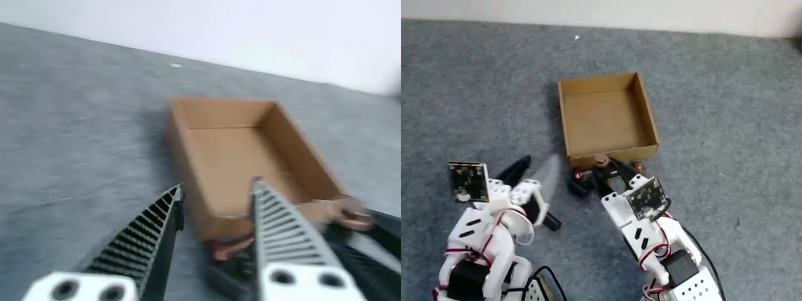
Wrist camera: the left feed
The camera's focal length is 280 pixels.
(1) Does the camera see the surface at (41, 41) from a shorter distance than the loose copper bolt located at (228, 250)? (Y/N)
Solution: N
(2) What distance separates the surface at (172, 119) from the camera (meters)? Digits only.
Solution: 0.302
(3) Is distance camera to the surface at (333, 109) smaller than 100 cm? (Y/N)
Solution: Y
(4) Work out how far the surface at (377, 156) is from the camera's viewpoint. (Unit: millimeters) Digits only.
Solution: 424
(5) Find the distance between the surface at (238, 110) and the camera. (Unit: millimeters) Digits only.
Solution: 366
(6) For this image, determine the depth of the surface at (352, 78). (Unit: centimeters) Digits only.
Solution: 55.2
